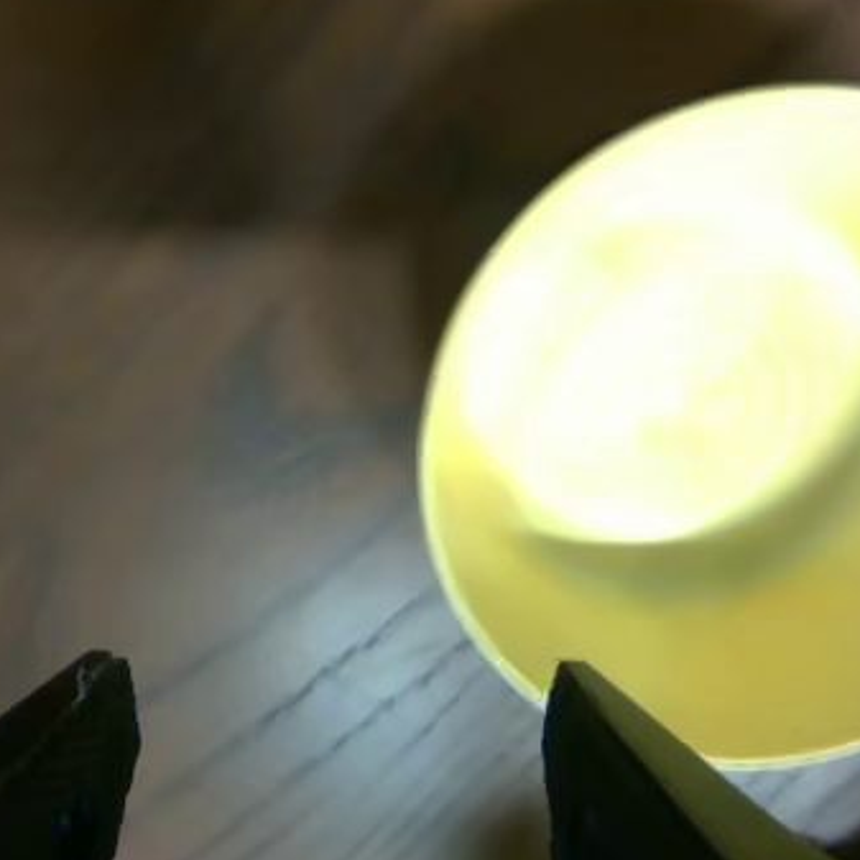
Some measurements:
### Is the yellow cup located at the right of the gripper, in this picture? True or false?
True.

### How far does the yellow cup lie from the point of view of this shot? Reply in plain English.
The depth is 18.3 cm.

